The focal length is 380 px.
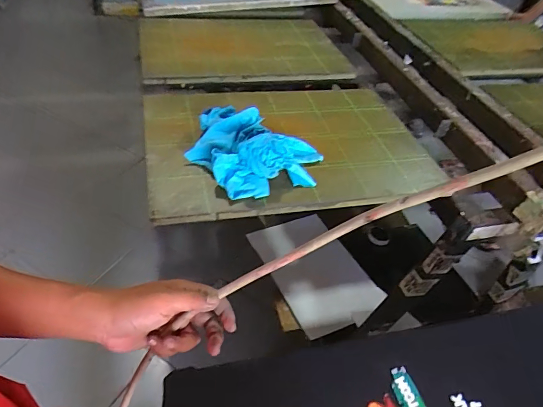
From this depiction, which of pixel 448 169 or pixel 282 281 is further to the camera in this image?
pixel 282 281

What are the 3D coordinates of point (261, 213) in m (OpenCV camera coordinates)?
(-0.019, 0.017, 0.674)

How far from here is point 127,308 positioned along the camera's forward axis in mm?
346

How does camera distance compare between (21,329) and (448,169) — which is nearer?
(21,329)

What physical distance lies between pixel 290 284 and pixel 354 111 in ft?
2.175

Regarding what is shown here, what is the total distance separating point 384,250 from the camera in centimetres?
147.1

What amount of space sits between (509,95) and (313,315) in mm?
884

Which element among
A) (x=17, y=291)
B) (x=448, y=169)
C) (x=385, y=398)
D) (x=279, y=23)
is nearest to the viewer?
(x=17, y=291)

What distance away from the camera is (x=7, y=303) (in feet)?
1.137

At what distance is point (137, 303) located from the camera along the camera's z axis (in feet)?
1.138

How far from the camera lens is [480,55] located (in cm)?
130.6

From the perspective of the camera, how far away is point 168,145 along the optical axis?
74.5cm

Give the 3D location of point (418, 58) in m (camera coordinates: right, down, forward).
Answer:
(0.435, -0.431, 1.162)

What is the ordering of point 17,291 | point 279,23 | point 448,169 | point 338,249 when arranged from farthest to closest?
point 338,249 > point 279,23 > point 448,169 > point 17,291

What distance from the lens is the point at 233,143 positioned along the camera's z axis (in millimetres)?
725

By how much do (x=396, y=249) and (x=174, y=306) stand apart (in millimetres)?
1243

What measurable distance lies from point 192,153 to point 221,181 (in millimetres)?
100

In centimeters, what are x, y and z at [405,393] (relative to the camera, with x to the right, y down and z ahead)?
(16.5, 23.4, 48.1)

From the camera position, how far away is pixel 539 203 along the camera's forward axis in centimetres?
69.8

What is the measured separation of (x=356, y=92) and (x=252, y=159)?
43.9 centimetres

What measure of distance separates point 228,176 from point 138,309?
37.5 centimetres

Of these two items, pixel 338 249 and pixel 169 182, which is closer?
pixel 169 182

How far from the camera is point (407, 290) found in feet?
3.010
